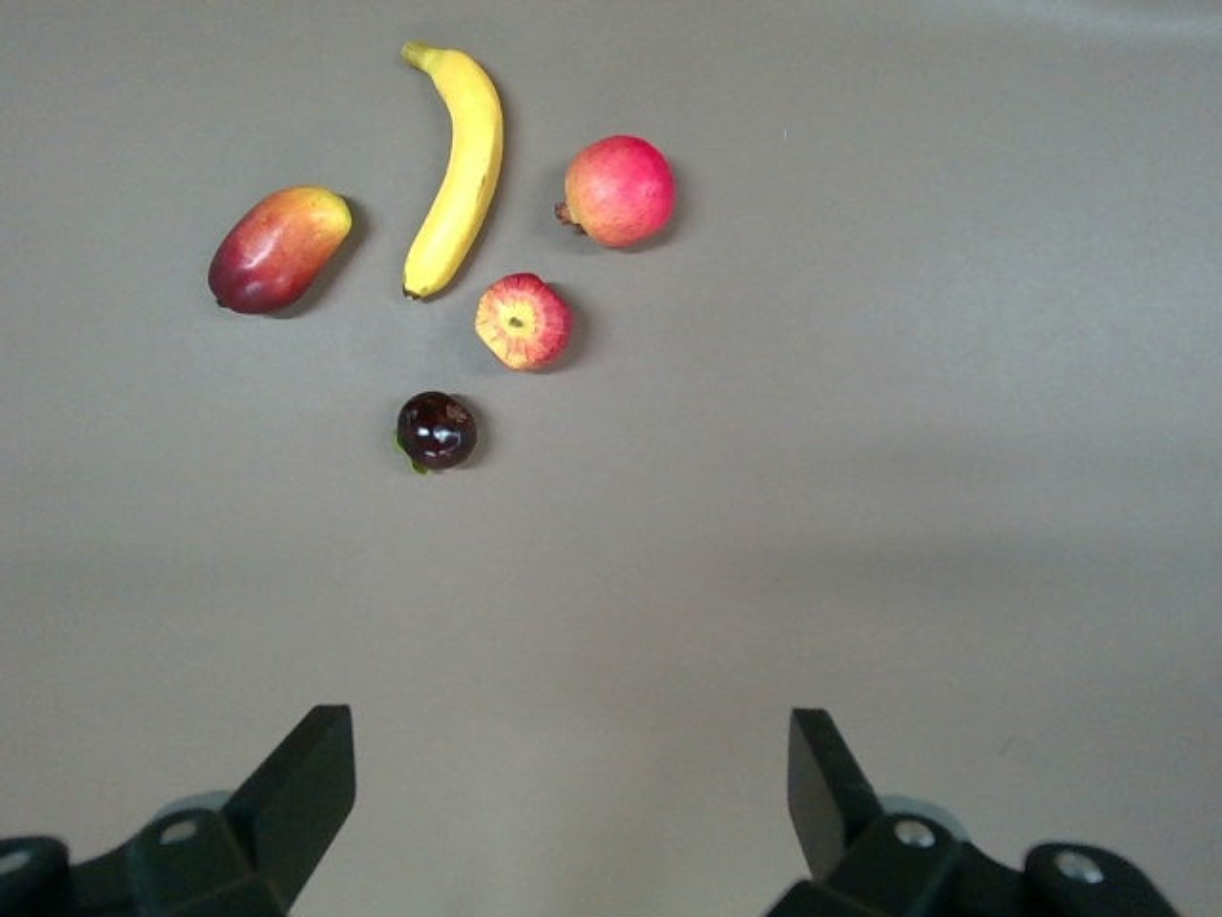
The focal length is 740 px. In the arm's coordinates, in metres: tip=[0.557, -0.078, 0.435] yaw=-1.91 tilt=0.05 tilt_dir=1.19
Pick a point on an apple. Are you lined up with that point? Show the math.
Apple: at (522, 321)
Spot straight below the gripper: (632, 496)
Gap right in the image ~ -0.074 m
Gap up in the image ~ 0.135 m
Image right, in the arm's axes = (cos(yaw), sin(yaw)) = (cos(-1.91), sin(-1.91)) = (-0.333, -0.943)
Image up, in the arm's axes = (-sin(yaw), cos(yaw)) = (0.943, -0.333)
Move = gap right * image right + gap up * image up = -0.074 * (-0.333, -0.943) + 0.135 * (0.943, -0.333) = (0.152, 0.025) m
New position = tip + move = (0.557, -0.078) + (0.152, 0.025) = (0.709, -0.053) m
Distance to move = sqrt(0.152**2 + 0.025**2) = 0.154 m
Lined up (within 0.02 m)? 0.154 >= 0.02, so no
